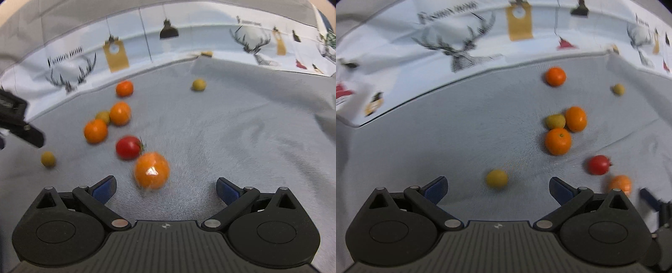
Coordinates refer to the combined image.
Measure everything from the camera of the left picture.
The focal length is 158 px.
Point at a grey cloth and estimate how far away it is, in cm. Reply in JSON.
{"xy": [231, 130], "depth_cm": 21.4}
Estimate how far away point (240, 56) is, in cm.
42.4
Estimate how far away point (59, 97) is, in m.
0.384
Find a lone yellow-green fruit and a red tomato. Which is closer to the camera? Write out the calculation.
Lone yellow-green fruit: pixel (199, 84), depth ≈ 29.5 cm
Red tomato: pixel (128, 147), depth ≈ 18.9 cm
Comparison: 18.9 < 29.5
Answer: red tomato
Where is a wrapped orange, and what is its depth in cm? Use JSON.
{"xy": [152, 170], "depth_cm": 15.1}
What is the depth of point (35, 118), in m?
0.328
